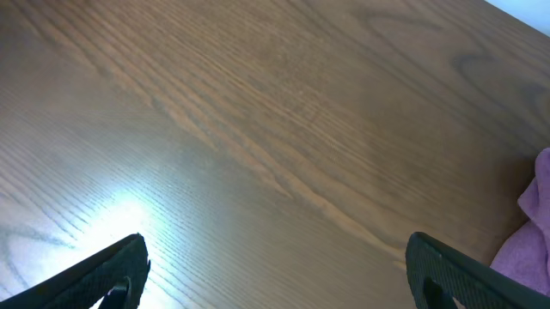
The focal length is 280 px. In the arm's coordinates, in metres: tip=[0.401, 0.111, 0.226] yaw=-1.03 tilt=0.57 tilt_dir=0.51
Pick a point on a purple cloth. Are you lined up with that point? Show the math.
Purple cloth: pixel (520, 262)
Going straight down, the gripper lands at: (269, 211)
Offset right in the image ≈ 0.283 m
Offset up in the image ≈ -0.055 m
Image right, in the arm's axes = (cos(yaw), sin(yaw)) = (cos(-1.03), sin(-1.03)) = (0.515, -0.857)
Image up, in the arm's axes = (-sin(yaw), cos(yaw)) = (0.857, 0.515)
Move = offset right · image right + offset up · image up = 0.283 · (0.515, -0.857) + (-0.055) · (0.857, 0.515) = (0.099, -0.271) m
Target = tip + move = (0.401, 0.111) + (0.099, -0.271) = (0.500, -0.160) m
Length of the move = √(0.099² + (-0.271)²) = 0.289 m
Lined up (within 0.02 m)? 0.289 ≥ 0.02, so no
